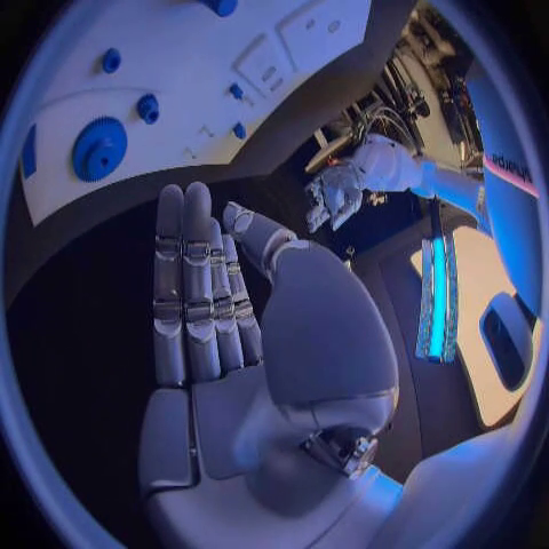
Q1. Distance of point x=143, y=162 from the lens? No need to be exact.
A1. Point x=143, y=162 sits 15 centimetres from the camera.

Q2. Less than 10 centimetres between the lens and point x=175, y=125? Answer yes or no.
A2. No

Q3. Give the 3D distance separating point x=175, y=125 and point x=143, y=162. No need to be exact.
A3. Measured point to point, point x=175, y=125 and point x=143, y=162 are 6 centimetres apart.

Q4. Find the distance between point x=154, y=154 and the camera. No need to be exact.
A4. The depth of point x=154, y=154 is 15 centimetres.

